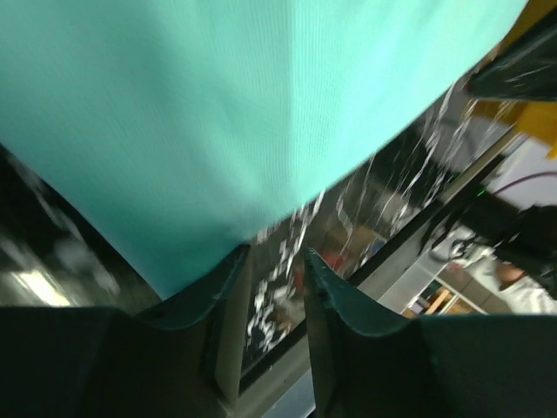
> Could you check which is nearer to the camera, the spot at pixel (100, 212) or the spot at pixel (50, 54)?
the spot at pixel (50, 54)
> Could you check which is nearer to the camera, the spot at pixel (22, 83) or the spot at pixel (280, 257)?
the spot at pixel (22, 83)
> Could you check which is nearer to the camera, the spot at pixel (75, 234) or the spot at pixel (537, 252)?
the spot at pixel (75, 234)
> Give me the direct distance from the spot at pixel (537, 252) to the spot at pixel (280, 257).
0.366 metres
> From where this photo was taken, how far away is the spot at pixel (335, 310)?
0.081 metres
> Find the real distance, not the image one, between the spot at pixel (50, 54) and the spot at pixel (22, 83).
0.007 metres
